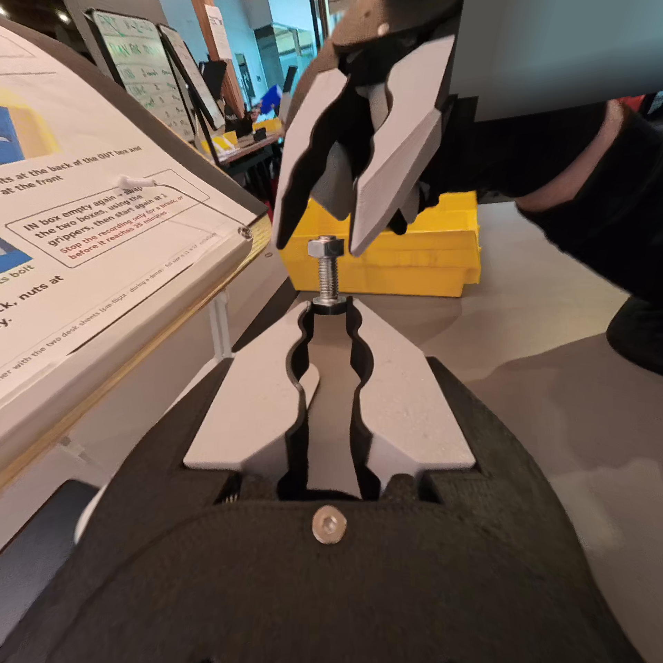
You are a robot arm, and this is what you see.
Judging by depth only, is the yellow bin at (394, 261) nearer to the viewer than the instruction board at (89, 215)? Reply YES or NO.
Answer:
NO
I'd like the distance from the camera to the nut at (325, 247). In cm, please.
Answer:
12.3
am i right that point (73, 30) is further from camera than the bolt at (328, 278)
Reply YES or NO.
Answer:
YES
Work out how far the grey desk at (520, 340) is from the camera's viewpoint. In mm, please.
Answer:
317
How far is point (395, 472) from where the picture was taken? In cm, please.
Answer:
6.7
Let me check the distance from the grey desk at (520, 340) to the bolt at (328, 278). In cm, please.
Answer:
28.7
